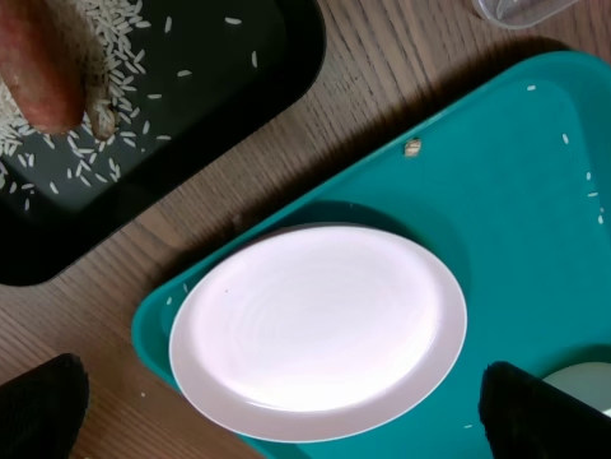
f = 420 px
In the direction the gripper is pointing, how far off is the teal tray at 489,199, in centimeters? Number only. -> 15.4
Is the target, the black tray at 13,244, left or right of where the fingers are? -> left
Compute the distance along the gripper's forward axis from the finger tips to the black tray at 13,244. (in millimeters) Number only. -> 111
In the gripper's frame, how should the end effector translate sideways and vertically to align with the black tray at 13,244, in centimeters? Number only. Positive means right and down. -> [-13.6, 2.4]
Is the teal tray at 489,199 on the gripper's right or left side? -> right
